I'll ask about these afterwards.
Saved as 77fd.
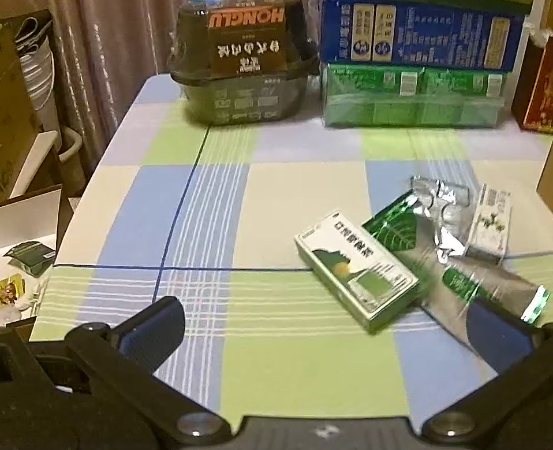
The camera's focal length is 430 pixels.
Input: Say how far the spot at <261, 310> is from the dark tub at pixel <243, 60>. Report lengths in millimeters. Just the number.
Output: 321
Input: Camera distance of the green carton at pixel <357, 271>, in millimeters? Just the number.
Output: 367
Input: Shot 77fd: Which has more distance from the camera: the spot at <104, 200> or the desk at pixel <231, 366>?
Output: spot at <104, 200>
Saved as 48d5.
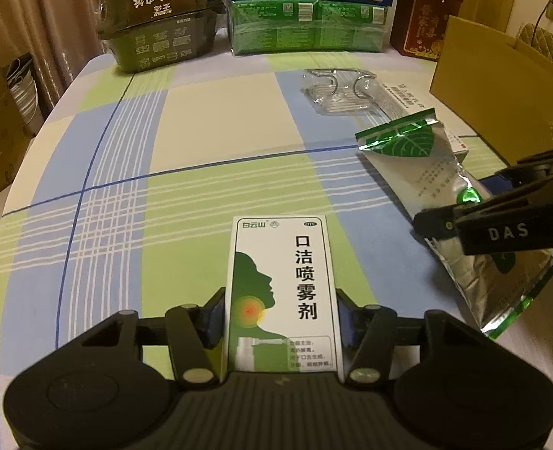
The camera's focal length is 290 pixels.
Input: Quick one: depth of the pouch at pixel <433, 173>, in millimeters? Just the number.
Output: 177
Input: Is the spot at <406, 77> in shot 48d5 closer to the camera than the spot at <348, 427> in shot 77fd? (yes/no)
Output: No.
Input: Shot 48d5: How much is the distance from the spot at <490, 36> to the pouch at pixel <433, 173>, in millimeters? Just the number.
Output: 226
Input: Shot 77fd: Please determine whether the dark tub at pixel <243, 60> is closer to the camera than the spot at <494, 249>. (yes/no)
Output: No.
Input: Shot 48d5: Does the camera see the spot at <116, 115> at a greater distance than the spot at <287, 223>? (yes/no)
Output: Yes.
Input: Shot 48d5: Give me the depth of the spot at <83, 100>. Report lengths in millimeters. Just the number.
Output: 335
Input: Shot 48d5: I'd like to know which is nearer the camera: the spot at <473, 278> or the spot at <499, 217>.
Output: spot at <499, 217>
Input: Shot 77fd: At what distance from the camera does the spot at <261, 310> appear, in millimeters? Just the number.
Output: 383
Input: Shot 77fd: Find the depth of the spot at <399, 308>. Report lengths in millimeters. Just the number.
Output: 360
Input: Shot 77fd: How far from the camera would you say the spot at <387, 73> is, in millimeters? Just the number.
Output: 531
